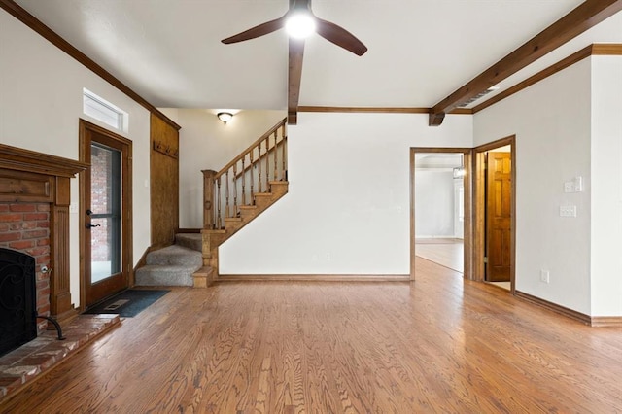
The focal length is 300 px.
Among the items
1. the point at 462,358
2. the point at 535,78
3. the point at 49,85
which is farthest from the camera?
the point at 535,78

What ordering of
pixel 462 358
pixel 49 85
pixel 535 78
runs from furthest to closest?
pixel 535 78
pixel 49 85
pixel 462 358

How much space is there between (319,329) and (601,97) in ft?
11.7

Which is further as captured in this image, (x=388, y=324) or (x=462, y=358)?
(x=388, y=324)

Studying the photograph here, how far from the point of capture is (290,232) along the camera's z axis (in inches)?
185

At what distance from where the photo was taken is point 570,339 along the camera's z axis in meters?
2.61

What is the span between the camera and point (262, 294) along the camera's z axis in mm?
3930

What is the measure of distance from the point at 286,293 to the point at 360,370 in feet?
6.65

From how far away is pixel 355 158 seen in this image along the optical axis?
15.4 feet

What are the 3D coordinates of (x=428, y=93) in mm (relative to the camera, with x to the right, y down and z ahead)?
(1630, -1576, 4117)

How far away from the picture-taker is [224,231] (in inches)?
183

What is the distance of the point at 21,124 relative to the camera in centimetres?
244

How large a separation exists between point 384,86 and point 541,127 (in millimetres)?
1912

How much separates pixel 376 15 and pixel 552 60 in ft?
7.20

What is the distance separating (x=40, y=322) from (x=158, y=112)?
11.4 feet

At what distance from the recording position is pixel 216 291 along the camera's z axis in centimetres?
411

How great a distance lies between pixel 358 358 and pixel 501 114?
3.85 m

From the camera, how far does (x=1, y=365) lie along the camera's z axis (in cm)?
200

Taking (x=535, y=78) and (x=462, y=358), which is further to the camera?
(x=535, y=78)

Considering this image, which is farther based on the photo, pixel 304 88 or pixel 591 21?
pixel 304 88

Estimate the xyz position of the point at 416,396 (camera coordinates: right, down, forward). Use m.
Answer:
(0.65, 1.17, 1.83)

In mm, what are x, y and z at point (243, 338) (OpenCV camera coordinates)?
(-599, 1167, 2621)

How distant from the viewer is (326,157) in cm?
468
